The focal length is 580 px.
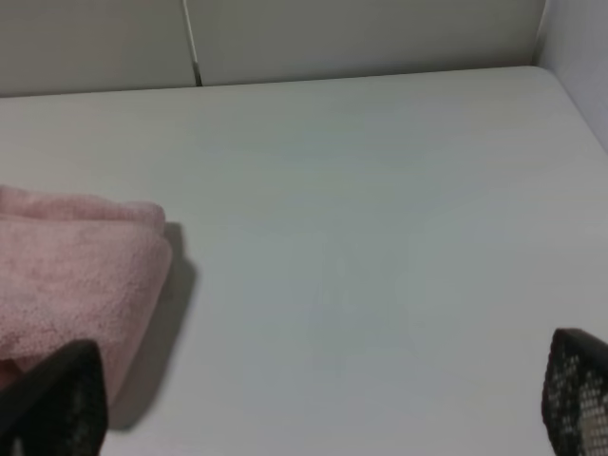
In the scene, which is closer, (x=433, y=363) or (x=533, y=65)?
(x=433, y=363)

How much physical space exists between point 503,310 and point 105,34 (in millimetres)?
547

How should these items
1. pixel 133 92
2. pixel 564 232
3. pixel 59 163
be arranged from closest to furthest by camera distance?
1. pixel 564 232
2. pixel 59 163
3. pixel 133 92

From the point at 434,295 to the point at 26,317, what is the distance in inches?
11.55

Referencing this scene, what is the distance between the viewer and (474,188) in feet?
1.794

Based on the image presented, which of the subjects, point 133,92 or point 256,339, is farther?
point 133,92

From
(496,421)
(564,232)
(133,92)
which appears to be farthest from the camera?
(133,92)

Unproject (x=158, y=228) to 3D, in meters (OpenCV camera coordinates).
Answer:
(-0.124, -0.001, 0.487)

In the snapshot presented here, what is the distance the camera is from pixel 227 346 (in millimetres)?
430

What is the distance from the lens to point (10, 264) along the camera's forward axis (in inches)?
17.12

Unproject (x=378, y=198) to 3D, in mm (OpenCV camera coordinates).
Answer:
(68, -30, 540)

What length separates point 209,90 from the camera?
2.288ft

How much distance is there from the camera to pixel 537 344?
1.395 feet

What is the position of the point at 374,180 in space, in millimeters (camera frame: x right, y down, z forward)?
(66, -48, 559)

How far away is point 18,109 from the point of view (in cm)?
67.0

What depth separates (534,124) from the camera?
617 millimetres

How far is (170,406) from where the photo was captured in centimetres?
39.8

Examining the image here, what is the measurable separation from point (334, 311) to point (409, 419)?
10.0 centimetres

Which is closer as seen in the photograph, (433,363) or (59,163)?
(433,363)

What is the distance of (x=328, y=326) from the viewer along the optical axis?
44.1 centimetres

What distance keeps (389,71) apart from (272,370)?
47.1 centimetres

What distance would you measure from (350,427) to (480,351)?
11.3cm

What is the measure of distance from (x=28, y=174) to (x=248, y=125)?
0.744 feet
